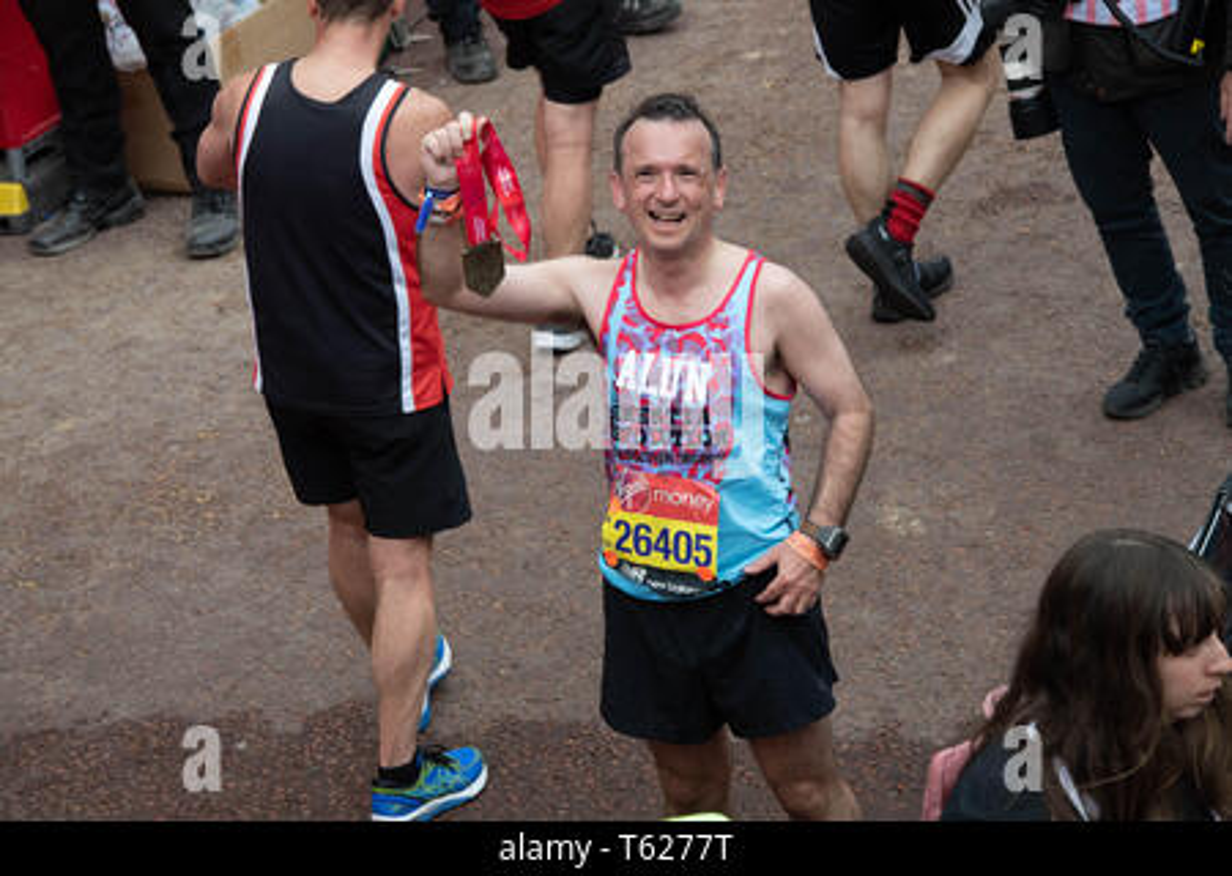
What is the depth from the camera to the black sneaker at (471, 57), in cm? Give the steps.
Opposite edges: (445, 63), (497, 63)
Physical span across the line of sight ≈ 24.5 cm
Span in the image = 497 − 445 = 52 px
Focal length ≈ 3490 px
Distance from the camera = focal length × physical span / span in the image = 3490 × 24.5 / 52 = 1644.3 cm
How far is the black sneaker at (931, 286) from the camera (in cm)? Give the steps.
Opposite edges: (870, 317), (954, 269)
Physical span across the line of sight ≈ 32.7 cm
Span in the image = √((954 − 870)² + (317 − 269)²) = 97 px
Distance from the camera = focal length × physical span / span in the image = 3490 × 32.7 / 97 = 1176.5 cm
